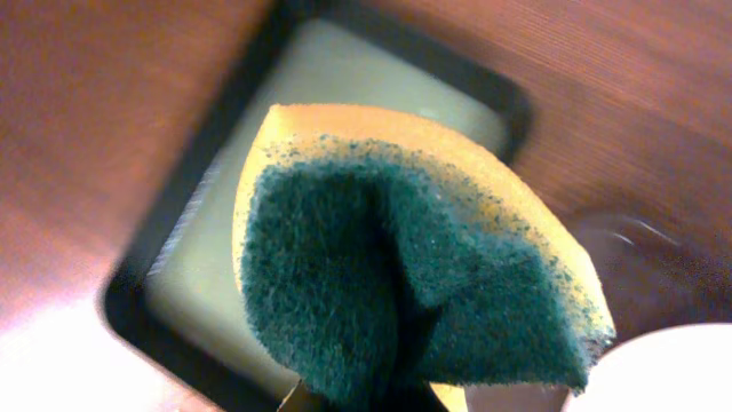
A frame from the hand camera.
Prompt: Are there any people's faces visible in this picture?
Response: No, there are no faces in view.

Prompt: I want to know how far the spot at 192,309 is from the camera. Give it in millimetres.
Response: 280

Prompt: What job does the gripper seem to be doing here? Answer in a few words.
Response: Holding or moving a cloth

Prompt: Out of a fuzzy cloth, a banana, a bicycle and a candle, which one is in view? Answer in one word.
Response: Cloth

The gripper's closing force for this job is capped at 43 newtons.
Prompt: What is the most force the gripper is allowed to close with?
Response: The gripper may close with at most 43 newtons.

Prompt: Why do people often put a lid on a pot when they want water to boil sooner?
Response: A lid traps heat and steam, so the water warms up faster.

